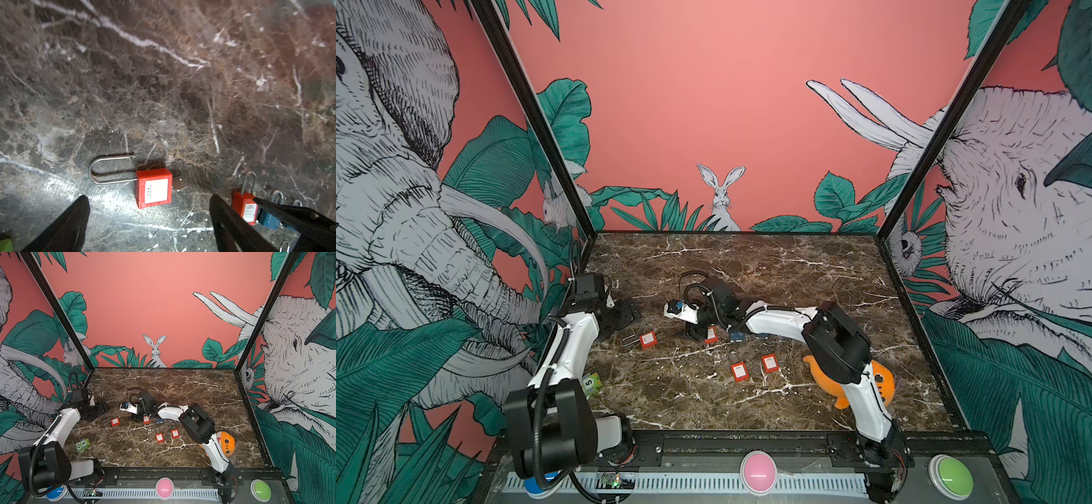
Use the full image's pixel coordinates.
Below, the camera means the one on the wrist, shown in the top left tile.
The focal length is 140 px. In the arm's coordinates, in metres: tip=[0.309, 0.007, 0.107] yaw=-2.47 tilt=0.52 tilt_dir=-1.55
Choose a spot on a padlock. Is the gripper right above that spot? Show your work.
Padlock: at (154, 187)
Where the gripper would land: (122, 160)
Error right in the picture ~ 0.037 m
Error up in the picture ~ -0.032 m
Picture right, in the arm's axes = (cos(yaw), sin(yaw)) = (cos(-2.47), sin(-2.47)) = (-0.783, -0.622)
Picture up, in the arm's axes = (-sin(yaw), cos(yaw)) = (0.622, -0.783)
Move = error right * picture right + error up * picture up = 0.037 * (-0.783, -0.622) + (-0.032) * (0.622, -0.783) = (-0.049, 0.002) m
Goal = tip + move = (0.309, 0.007) + (-0.049, 0.002) = (0.260, 0.009) m
Length of the move = sqrt((-0.049)**2 + 0.002**2) = 0.049 m
Lined up (within 0.02 m)? 0.049 >= 0.02, so no
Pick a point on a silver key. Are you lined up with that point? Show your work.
Silver key: at (179, 184)
Where the gripper would land: (122, 160)
Error right in the picture ~ 0.086 m
Error up in the picture ~ -0.046 m
Picture right, in the arm's axes = (cos(yaw), sin(yaw)) = (cos(-2.47), sin(-2.47)) = (-0.783, -0.622)
Picture up, in the arm's axes = (-sin(yaw), cos(yaw)) = (0.622, -0.783)
Move = error right * picture right + error up * picture up = 0.086 * (-0.783, -0.622) + (-0.046) * (0.622, -0.783) = (-0.096, -0.017) m
Goal = tip + move = (0.309, 0.007) + (-0.096, -0.017) = (0.213, -0.010) m
Length of the move = sqrt((-0.096)**2 + (-0.017)**2) = 0.097 m
Lined up (within 0.02 m)? 0.097 >= 0.02, so no
